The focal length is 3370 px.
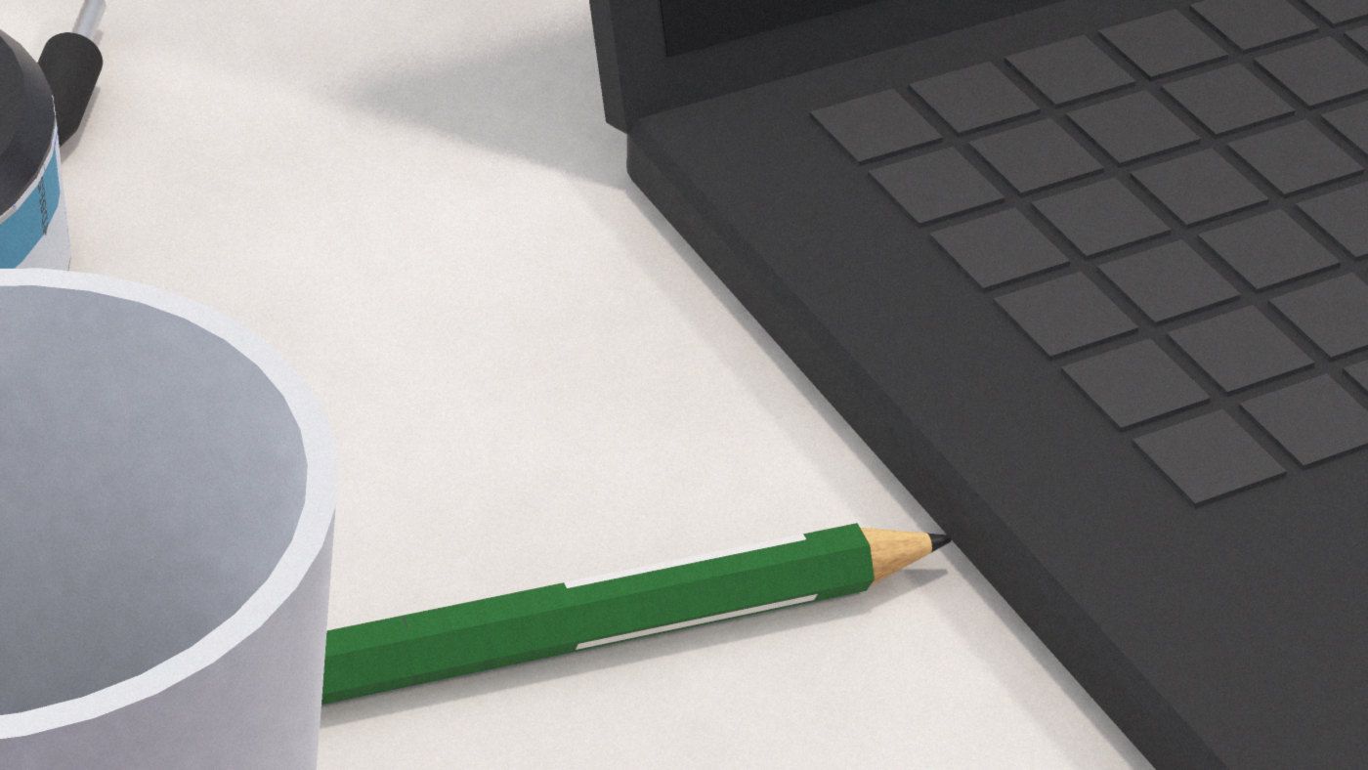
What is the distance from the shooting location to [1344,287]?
0.521 meters

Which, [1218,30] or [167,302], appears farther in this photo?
[1218,30]

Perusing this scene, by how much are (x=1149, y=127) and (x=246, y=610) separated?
27.6cm

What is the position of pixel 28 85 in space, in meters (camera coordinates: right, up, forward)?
(-0.101, 0.046, 0.518)

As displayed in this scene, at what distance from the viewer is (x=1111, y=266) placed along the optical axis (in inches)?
20.64

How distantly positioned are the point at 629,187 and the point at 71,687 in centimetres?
20.2

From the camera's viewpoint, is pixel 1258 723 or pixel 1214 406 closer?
pixel 1258 723

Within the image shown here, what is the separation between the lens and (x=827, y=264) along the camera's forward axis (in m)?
0.525

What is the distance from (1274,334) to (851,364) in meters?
0.065

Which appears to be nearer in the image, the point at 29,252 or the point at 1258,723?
the point at 1258,723

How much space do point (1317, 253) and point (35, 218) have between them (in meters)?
0.198

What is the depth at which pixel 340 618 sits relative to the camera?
47.6 centimetres

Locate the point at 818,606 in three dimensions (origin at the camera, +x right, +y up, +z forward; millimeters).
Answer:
(19, -32, 480)

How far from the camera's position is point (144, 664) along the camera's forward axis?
0.375 m

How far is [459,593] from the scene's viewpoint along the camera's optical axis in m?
0.481

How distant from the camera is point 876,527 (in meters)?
0.494

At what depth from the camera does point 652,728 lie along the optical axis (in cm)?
46.0
